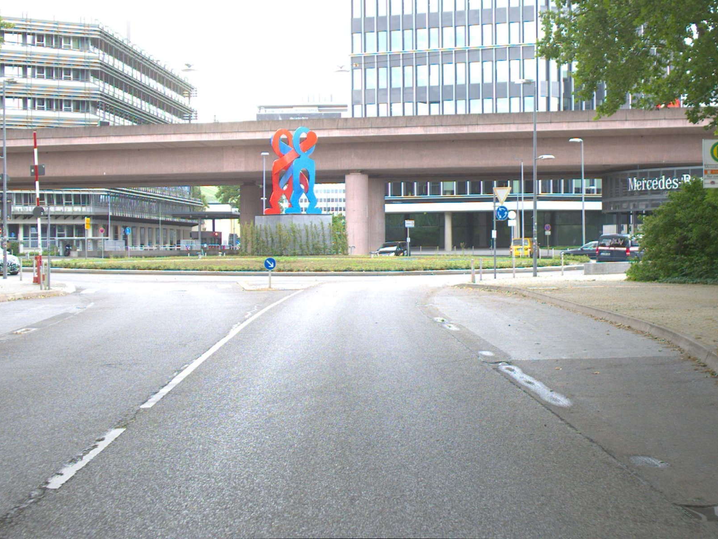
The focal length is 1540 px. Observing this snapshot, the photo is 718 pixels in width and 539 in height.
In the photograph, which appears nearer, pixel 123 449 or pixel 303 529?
pixel 303 529

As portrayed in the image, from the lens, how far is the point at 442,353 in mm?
22471

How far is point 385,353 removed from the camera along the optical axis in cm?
2179

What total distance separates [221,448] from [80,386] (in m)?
5.53

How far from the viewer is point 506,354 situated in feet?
73.8

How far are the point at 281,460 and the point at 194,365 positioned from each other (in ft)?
27.9

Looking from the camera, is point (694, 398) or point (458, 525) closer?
point (458, 525)

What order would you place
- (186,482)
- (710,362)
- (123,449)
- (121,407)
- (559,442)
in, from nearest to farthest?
(186,482), (123,449), (559,442), (121,407), (710,362)

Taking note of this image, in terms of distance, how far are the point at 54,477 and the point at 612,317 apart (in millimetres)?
22789

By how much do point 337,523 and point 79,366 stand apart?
38.3ft

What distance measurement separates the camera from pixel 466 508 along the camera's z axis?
30.1ft

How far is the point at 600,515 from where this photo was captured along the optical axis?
8943 mm

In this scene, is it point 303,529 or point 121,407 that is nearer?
point 303,529

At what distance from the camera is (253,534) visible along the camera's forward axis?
8176 millimetres

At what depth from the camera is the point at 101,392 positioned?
15.9 metres

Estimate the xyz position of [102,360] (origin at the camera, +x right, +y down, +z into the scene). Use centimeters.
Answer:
(-346, 123, 2075)

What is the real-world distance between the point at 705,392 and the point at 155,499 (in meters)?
8.72

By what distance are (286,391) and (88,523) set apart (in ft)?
25.8

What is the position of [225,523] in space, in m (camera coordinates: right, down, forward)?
(-0.74, 1.38, 8.44)

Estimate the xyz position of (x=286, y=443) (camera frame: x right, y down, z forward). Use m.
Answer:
(-0.56, 1.32, 11.79)

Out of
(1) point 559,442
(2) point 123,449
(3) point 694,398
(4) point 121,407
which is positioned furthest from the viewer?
(3) point 694,398

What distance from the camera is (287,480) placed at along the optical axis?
9969mm

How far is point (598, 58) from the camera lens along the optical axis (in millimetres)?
55216
